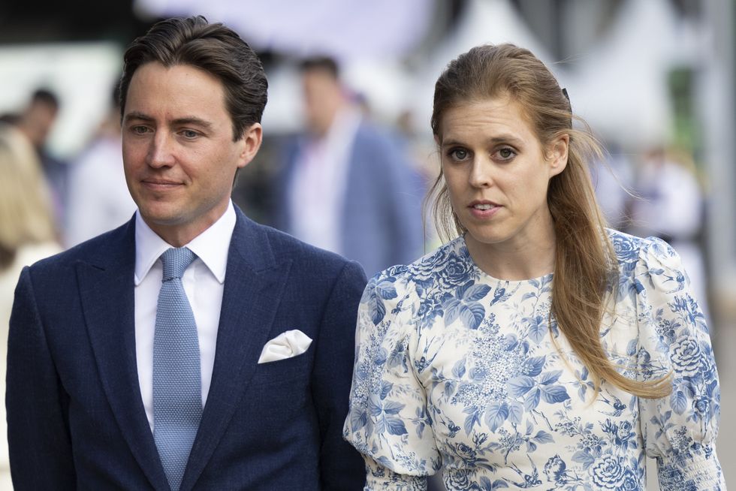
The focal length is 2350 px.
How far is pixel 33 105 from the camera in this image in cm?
2025

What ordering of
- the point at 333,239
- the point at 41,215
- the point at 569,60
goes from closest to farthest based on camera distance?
the point at 569,60 → the point at 41,215 → the point at 333,239

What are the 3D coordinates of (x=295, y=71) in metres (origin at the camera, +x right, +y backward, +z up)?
(-0.86, -27.78, 2.06)

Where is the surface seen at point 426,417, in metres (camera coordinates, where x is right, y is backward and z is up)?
(0.14, -5.61, -0.41)

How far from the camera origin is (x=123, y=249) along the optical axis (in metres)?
6.05

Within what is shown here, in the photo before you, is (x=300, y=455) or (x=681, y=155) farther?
(x=681, y=155)

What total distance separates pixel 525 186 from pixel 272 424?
897 millimetres

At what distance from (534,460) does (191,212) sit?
1.08 metres

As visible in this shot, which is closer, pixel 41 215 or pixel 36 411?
pixel 36 411

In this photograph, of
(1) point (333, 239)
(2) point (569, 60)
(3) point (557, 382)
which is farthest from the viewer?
(1) point (333, 239)

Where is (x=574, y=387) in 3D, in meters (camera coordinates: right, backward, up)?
(0.47, -5.36, -0.32)

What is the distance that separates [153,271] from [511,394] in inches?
42.4

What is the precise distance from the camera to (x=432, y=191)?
20.7 feet

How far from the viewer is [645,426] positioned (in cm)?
551

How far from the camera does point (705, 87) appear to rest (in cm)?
2989

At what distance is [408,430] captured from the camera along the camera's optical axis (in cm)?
558

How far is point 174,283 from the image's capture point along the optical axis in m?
5.82

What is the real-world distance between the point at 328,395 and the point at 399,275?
386 millimetres

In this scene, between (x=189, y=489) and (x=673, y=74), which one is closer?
(x=189, y=489)

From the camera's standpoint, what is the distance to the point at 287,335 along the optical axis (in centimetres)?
587

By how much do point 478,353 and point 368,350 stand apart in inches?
13.3

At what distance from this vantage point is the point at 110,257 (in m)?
6.03

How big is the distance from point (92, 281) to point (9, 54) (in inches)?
913
